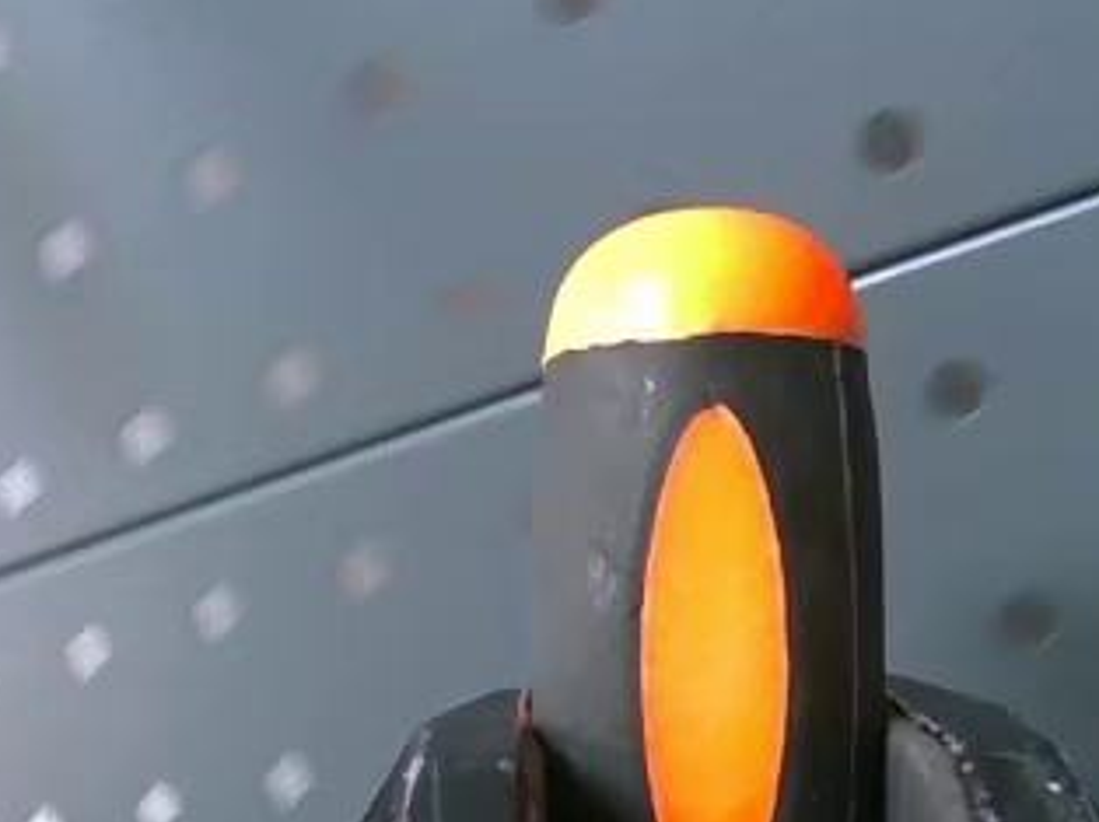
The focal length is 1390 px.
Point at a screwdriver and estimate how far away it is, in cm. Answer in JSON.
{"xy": [712, 781], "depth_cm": 8.6}
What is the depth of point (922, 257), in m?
0.132
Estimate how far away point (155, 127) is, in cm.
16.1
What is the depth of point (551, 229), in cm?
14.5
